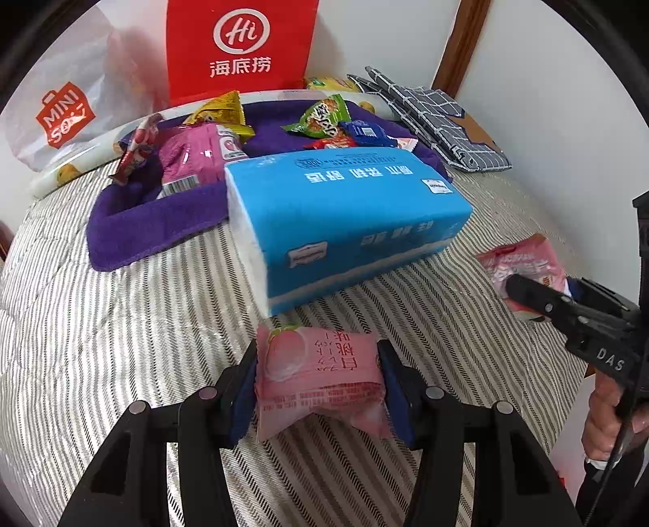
Input: what depth is the spot at pixel column 147, row 343 at
Use centimetres. Round it. Tell me briefly.
Output: The depth is 12 centimeters.
Input: How far off is the spot at pixel column 174, row 135 from whoever took this picture (centimetres)? Round it. Tell me briefly.
Output: It's roughly 17 centimeters from the lens.
Input: Is the spot at pixel column 261, row 445 or is the spot at pixel column 437, row 248 the farther one from the camera? Tell me briefly.
Output: The spot at pixel column 437, row 248 is further away.
Input: What distance is the spot at pixel column 214, row 276 from the camera at (centimetres)? Round it. Tell me briefly.
Output: About 15 centimeters from the camera.
Input: What's the camera's distance to the spot at pixel column 499, row 221 (centimetres)? Round it. Tell me briefly.
Output: Close to 26 centimeters.
Input: Where along the depth axis is the spot at pixel column 477, row 177, counting from the camera (centimetres)? Round it. Tell me briefly.
Output: 32 centimeters, roughly.
